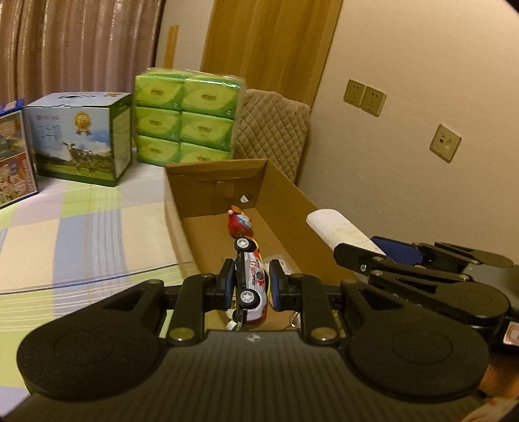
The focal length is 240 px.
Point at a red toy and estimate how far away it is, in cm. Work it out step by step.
Pixel: (239, 223)
Opposite edges: (228, 222), (250, 221)
Span in pixels = √((250 − 228)² + (222 − 221)²) = 22 px
Real span ≈ 4.3 cm
Distance from the camera = focal length × real span / span in pixels = 240 × 4.3 / 22 = 46.9 cm
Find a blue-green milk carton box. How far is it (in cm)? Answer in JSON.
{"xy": [81, 140], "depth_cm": 42.6}
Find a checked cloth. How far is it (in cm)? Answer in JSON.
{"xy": [81, 234], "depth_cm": 38.3}
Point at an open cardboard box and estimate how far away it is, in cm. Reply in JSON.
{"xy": [279, 191], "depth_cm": 46.7}
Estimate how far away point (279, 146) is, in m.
0.88
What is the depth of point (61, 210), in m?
0.41
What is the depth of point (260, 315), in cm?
11.8
